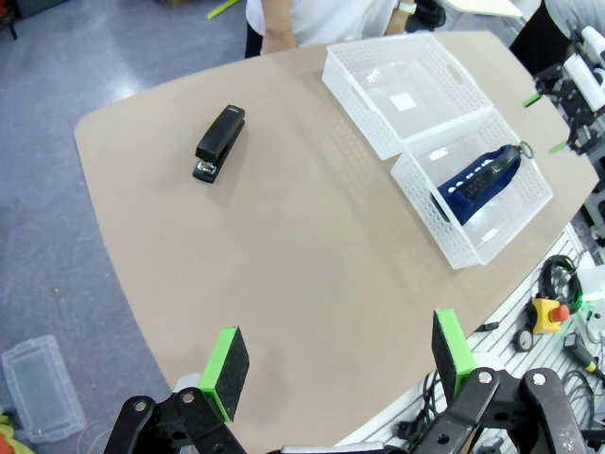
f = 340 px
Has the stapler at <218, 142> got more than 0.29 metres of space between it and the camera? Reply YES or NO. YES
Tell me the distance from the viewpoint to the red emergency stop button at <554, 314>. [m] Roughly 0.620 metres from the viewpoint.
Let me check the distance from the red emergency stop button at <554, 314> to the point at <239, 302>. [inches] Just about 27.2 inches.
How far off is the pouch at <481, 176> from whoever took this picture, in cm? The depth is 47.8 centimetres.
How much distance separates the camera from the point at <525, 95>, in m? About 0.786 metres.
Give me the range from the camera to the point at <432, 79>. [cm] The depth is 67.0 centimetres.
